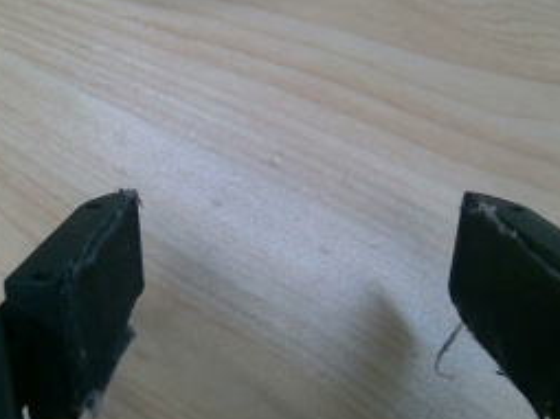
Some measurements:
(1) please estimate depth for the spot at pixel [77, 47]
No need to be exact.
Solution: 143 millimetres.
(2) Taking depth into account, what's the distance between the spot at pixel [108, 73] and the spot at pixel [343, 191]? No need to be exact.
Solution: 78 millimetres.
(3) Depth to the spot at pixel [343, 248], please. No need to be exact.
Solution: 125 millimetres.
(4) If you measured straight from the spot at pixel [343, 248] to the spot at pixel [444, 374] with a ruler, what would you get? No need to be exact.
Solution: 38 millimetres.
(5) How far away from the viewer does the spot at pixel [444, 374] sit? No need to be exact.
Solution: 115 millimetres.
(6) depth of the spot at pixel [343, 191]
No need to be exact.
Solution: 132 millimetres.
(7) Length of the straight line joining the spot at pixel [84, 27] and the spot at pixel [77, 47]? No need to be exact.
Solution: 8 millimetres.
